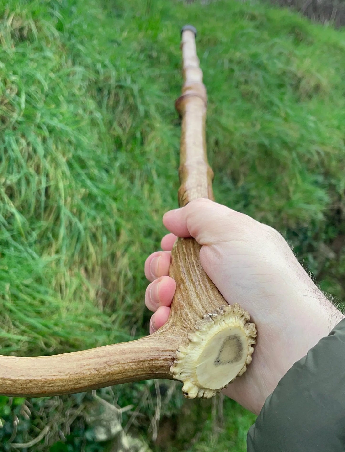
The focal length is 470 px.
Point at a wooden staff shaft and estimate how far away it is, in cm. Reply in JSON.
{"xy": [193, 127], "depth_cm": 59.9}
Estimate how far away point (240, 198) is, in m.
0.764
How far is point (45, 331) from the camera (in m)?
0.500
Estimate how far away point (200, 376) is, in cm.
38.3
